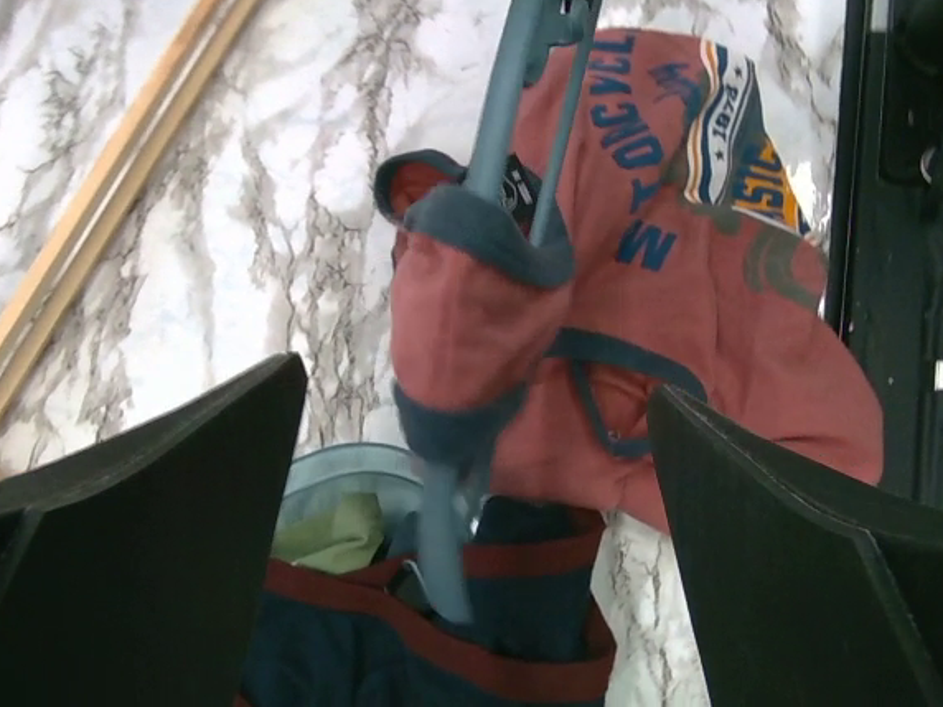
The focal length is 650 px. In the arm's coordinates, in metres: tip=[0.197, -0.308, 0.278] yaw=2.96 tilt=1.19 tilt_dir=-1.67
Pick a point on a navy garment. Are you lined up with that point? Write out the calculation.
Navy garment: at (337, 640)
Spot straight below the gripper: (503, 427)
Error right in the picture ≈ -0.123 m
Error up in the picture ≈ -0.089 m
Picture right, in the arm's axes = (cos(yaw), sin(yaw)) = (cos(2.96), sin(2.96)) = (-0.984, 0.181)
Picture up, in the arm's axes = (-sin(yaw), cos(yaw)) = (-0.181, -0.984)
Move = error right × picture right + error up × picture up = -0.123 × (-0.984, 0.181) + (-0.089) × (-0.181, -0.984) = (0.137, 0.065) m
Goal = tip + move = (0.197, -0.308) + (0.137, 0.065) = (0.334, -0.243) m
Length of the move = √(0.137² + 0.065²) = 0.152 m
Lined up (within 0.02 m)? 0.152 ≥ 0.02, so no
